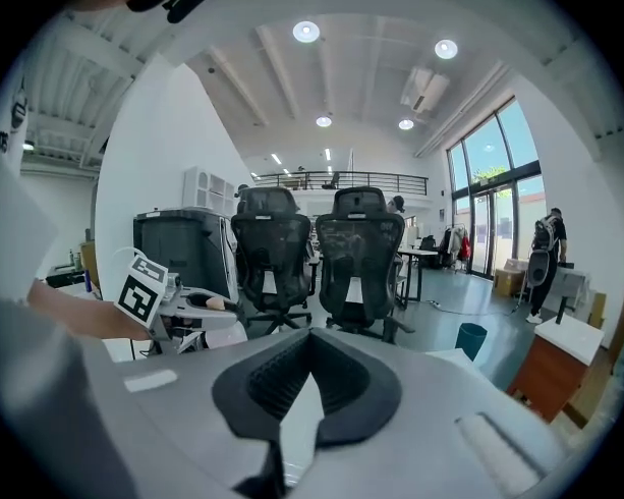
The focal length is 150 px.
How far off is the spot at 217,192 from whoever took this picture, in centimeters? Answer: about 229.4cm
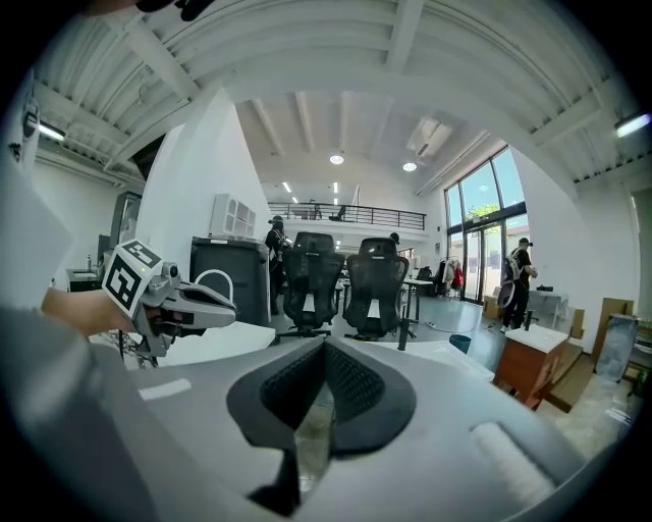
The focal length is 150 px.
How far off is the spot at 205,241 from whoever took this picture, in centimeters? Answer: about 92.7cm
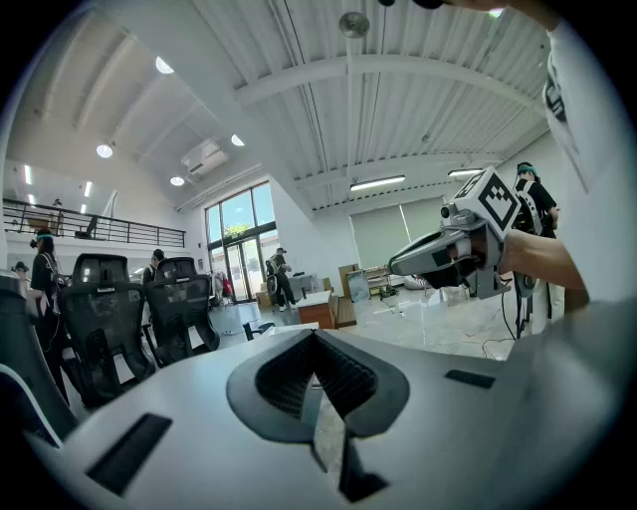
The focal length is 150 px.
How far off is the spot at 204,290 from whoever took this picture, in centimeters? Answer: about 102.3cm
